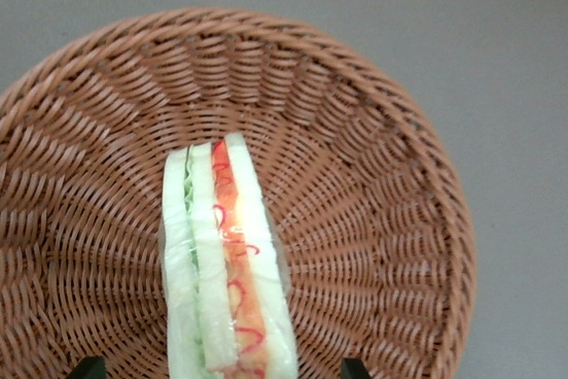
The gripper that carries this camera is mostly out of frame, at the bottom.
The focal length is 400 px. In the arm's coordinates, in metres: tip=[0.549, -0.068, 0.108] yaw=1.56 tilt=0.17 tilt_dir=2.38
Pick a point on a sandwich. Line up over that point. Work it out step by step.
Sandwich: at (223, 294)
Where the gripper would land: (226, 364)
Offset right in the picture ≈ 0.000 m
Offset up in the picture ≈ 0.028 m
Picture right, in the arm's axes = (cos(yaw), sin(yaw)) = (cos(1.56), sin(1.56)) = (0.011, 1.000)
Picture up, in the arm's axes = (-sin(yaw), cos(yaw)) = (-1.000, 0.011)
Move = offset right × picture right + offset up × picture up = 0.000 × (0.011, 1.000) + 0.028 × (-1.000, 0.011) = (-0.028, 0.000) m
Target = tip + move = (0.549, -0.068) + (-0.028, 0.000) = (0.521, -0.068) m
Distance to move = √((-0.028)² + 0.000²) = 0.028 m
Lined up before moving (within 0.02 m)? 0.028 ≥ 0.02, so no
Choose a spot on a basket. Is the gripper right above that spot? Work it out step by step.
Basket: at (28, 242)
Where the gripper would land: (226, 364)
Offset right in the picture ≈ -0.114 m
Offset up in the picture ≈ 0.047 m
Picture right, in the arm's axes = (cos(yaw), sin(yaw)) = (cos(1.56), sin(1.56)) = (0.011, 1.000)
Picture up, in the arm's axes = (-sin(yaw), cos(yaw)) = (-1.000, 0.011)
Move = offset right × picture right + offset up × picture up = -0.114 × (0.011, 1.000) + 0.047 × (-1.000, 0.011) = (-0.048, -0.113) m
Target = tip + move = (0.549, -0.068) + (-0.048, -0.113) = (0.501, -0.181) m
Distance to move = √((-0.048)² + (-0.113)²) = 0.123 m
Lined up (within 0.02 m)? 0.123 ≥ 0.02, so no
